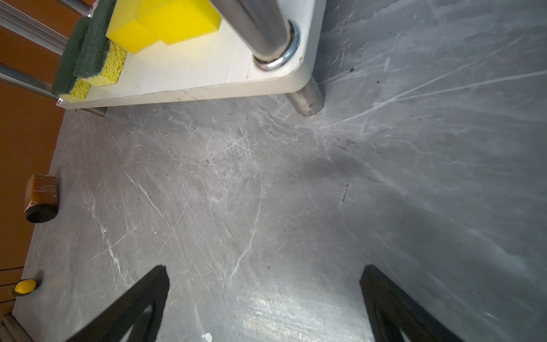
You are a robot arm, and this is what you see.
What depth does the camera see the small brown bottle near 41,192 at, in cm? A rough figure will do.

43 centimeters

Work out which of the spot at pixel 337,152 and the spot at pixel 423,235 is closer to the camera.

the spot at pixel 423,235

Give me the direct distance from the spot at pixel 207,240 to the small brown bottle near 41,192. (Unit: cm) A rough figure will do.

50 centimeters

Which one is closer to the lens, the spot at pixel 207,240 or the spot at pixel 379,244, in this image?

the spot at pixel 379,244

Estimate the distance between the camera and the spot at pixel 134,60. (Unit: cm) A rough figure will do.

21 centimeters

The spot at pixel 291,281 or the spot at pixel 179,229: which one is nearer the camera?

the spot at pixel 291,281

